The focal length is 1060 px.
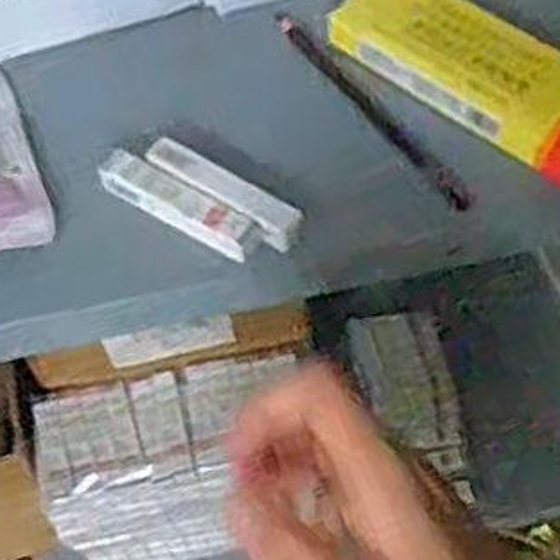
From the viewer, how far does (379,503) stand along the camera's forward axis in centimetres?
37.4

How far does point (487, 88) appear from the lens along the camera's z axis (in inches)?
24.04

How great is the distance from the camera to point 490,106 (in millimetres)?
607

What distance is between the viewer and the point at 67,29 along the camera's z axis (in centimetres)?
66.0

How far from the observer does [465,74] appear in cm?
61.4

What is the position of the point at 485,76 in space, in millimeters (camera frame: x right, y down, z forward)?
(118, -114, 615)

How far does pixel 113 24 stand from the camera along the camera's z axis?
0.663 m

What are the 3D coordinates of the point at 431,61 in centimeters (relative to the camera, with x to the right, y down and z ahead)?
(8.7, -12.3, 61.9)

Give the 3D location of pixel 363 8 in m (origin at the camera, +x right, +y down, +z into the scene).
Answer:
(0.050, -0.158, 0.645)

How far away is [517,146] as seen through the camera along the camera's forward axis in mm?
601

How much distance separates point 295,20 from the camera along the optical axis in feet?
2.188

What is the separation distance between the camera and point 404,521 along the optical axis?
0.369m

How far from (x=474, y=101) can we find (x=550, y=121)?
0.143ft
